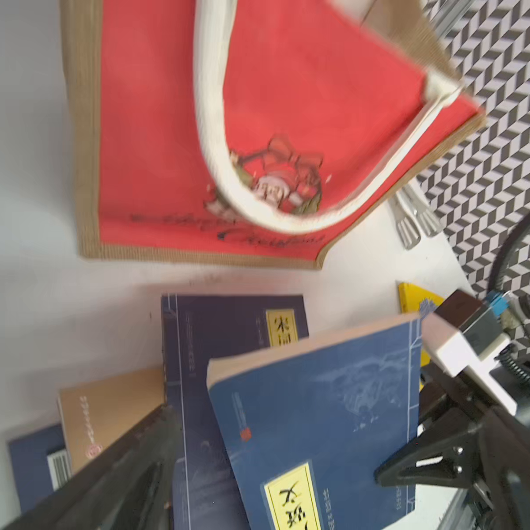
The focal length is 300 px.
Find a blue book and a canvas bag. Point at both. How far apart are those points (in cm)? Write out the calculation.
Blue book: pixel (316, 402), depth ≈ 18.5 cm
Canvas bag: pixel (248, 113), depth ≈ 17.8 cm
Offset across the image ≈ 17.0 cm
Depth offset = 18.5 - 17.8 = 0.7 cm
Total distance = √(offset across the image² + depth offset²) = √(17.0² + 0.7²) = 17.0 cm
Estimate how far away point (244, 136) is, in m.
0.192
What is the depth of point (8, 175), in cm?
25.3
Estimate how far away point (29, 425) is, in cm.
20.2
